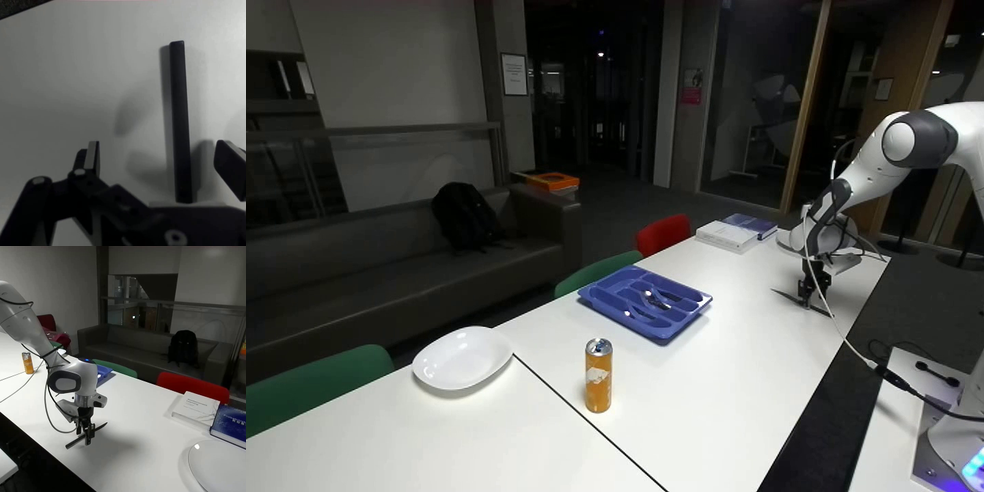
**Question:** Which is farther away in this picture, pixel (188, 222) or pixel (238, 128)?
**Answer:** Out of pixel (188, 222) and pixel (238, 128), the one further from the camera is pixel (238, 128).

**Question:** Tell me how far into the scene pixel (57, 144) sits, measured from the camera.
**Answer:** The distance from the camera to pixel (57, 144) is 0.191 m.

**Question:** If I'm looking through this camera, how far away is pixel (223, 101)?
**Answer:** The range from the camera to pixel (223, 101) is 0.177 m.

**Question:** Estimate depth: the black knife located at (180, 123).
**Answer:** The distance between the lens and the black knife located at (180, 123) is 0.173 m.

